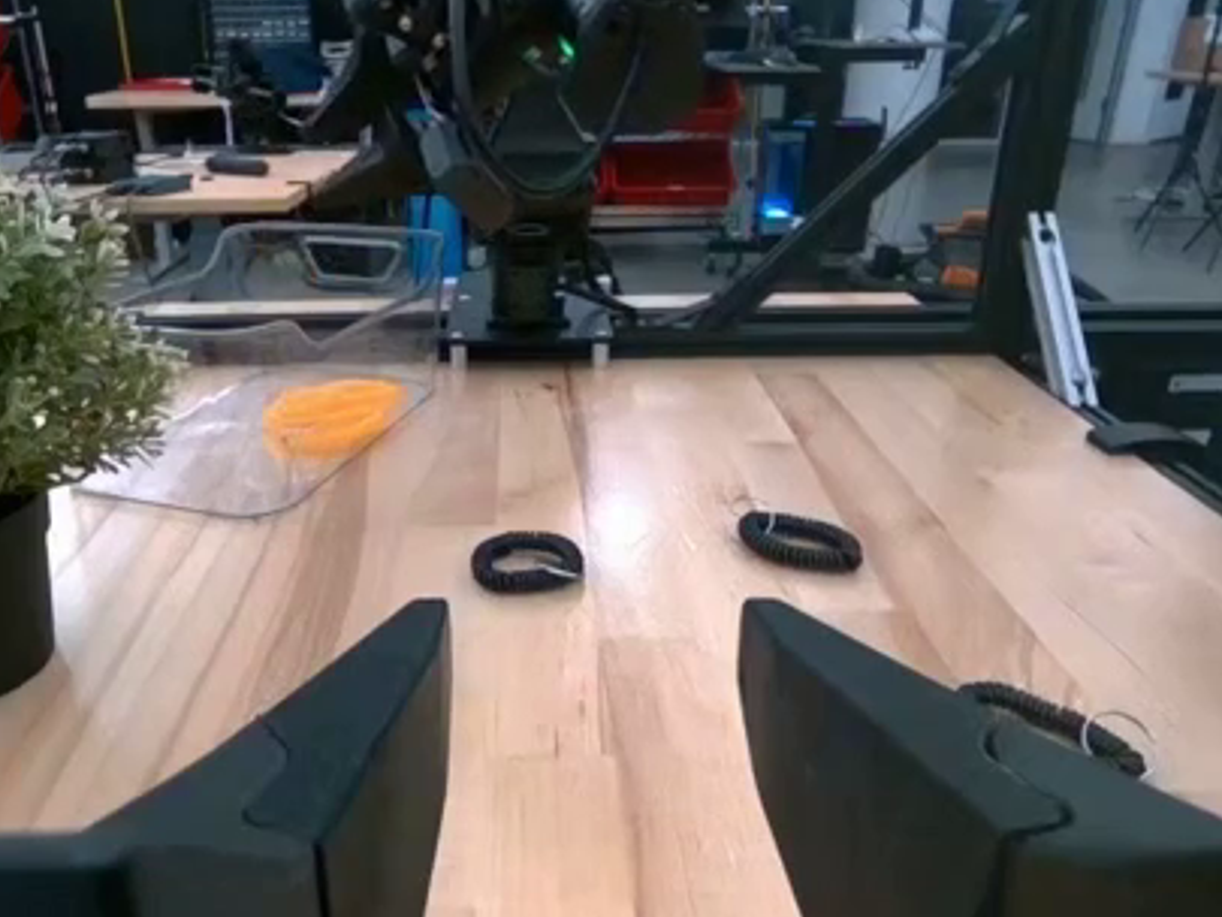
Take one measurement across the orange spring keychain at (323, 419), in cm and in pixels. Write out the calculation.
Physical span ≈ 8.6 cm
Opposite edges: (267, 419), (393, 419)
Span in pixels = 393 - 267 = 126 px
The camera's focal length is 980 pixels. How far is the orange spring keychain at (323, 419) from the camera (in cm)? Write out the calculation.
Distance from the camera = focal length × physical span / span in pixels = 980 × 8.6 / 126 = 66.9 cm
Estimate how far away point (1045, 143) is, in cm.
72.2
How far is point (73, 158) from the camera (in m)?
2.33
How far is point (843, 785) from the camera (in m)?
0.08
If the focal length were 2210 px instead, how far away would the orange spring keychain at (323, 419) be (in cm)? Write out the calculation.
Distance from the camera = focal length × physical span / span in pixels = 2210 × 8.6 / 126 = 150.8 cm
